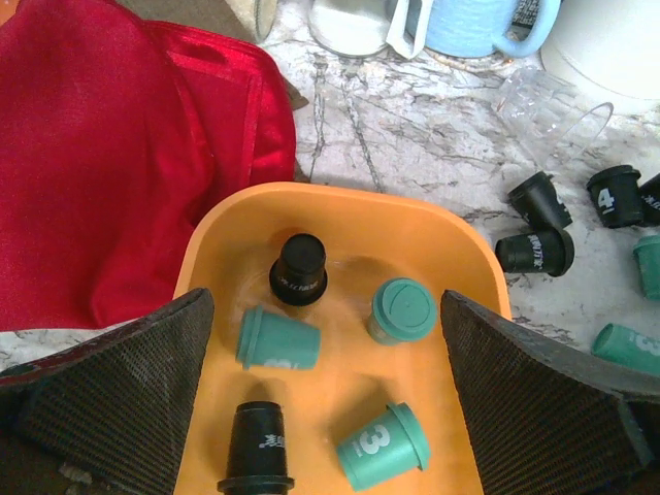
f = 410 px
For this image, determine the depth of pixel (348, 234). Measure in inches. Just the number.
9.9

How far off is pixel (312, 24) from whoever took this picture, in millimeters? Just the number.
366

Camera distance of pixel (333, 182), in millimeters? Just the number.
305

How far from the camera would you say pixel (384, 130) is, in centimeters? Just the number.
33.6

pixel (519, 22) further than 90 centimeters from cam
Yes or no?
no

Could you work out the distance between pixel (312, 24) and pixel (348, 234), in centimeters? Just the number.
22.9

